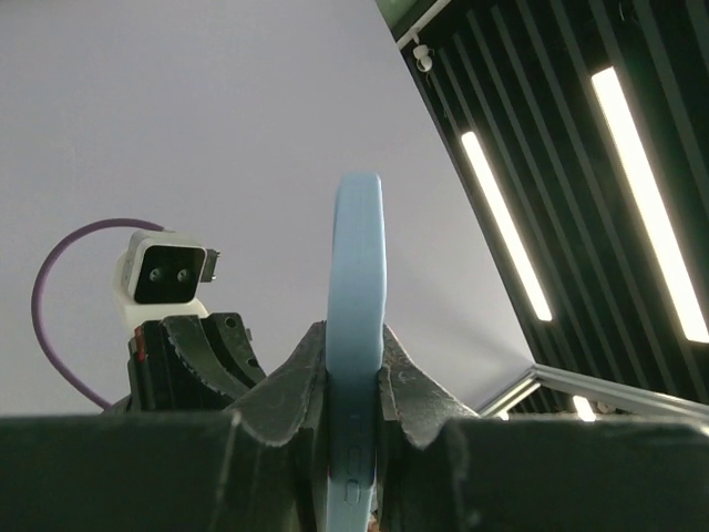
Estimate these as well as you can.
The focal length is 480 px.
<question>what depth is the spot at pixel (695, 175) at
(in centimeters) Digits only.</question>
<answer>167.2</answer>
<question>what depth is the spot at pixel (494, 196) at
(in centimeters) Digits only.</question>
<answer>277.9</answer>
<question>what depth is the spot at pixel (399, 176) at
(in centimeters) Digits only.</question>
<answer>92.5</answer>
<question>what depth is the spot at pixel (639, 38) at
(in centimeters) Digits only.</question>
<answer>168.8</answer>
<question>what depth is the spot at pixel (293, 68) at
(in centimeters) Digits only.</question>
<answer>86.0</answer>
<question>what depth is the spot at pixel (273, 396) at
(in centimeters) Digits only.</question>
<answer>8.6</answer>
